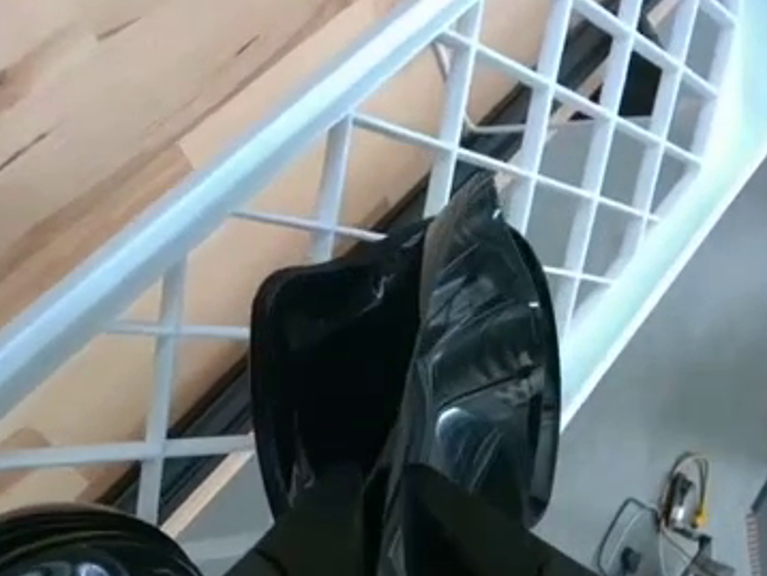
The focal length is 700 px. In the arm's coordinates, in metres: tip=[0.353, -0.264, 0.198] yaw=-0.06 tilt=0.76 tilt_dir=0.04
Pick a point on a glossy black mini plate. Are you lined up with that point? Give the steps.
Glossy black mini plate: at (474, 369)
Where the gripper would land, going straight down: (295, 453)
Gap right in the image: about 0.029 m
Gap up in the image: about 0.014 m
Image right, in the arm's axes = (cos(yaw), sin(yaw)) = (cos(-0.06), sin(-0.06)) = (0.998, -0.060)
Image up, in the arm's axes = (-sin(yaw), cos(yaw)) = (0.060, 0.998)
Move = gap right * image right + gap up * image up = 0.029 * (0.998, -0.060) + 0.014 * (0.060, 0.998) = (0.030, 0.012) m
New position = tip + move = (0.353, -0.264) + (0.030, 0.012) = (0.383, -0.252) m
Length of the move = sqrt(0.030^2 + 0.012^2) = 0.032 m
Lined up (within 0.02 m)? 0.032 >= 0.02, so no
